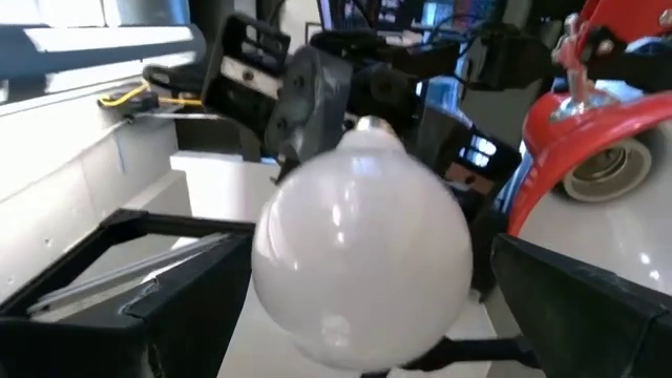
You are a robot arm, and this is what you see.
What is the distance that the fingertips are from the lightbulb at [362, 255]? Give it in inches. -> Distance is 1.3 in.
